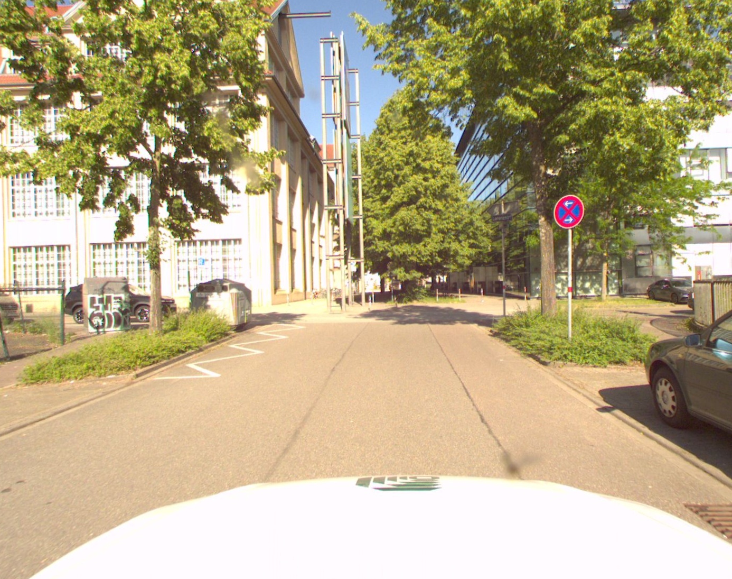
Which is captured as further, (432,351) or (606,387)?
(432,351)

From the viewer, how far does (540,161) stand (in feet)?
38.0

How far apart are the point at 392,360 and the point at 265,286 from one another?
27209mm

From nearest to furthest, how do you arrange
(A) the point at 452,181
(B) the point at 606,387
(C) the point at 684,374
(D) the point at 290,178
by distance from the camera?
(C) the point at 684,374 < (B) the point at 606,387 < (A) the point at 452,181 < (D) the point at 290,178

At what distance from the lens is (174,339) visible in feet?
37.5

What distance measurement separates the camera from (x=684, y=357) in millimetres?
4724

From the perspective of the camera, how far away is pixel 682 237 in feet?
92.0

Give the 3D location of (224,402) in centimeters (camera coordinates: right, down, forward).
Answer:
(-190, 151, 708)

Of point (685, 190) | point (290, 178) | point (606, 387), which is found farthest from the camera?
point (290, 178)

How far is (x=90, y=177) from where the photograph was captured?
1250 centimetres

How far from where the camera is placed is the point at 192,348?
12.2m

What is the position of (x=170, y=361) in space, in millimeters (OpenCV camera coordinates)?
(-3976, 1439, 10736)

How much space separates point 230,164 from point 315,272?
4796cm

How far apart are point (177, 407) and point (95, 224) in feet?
112

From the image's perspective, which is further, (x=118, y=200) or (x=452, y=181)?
(x=452, y=181)

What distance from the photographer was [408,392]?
7124mm

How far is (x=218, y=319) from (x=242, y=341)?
1.03 meters

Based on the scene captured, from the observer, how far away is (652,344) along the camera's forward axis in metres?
5.53

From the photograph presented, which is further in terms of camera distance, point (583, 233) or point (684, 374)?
point (583, 233)

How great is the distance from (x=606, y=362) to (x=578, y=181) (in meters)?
4.87

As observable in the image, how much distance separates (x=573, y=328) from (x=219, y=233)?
29.8m

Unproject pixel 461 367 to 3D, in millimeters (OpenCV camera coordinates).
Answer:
(1694, 1336, 8898)

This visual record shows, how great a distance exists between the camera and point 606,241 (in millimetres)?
29720
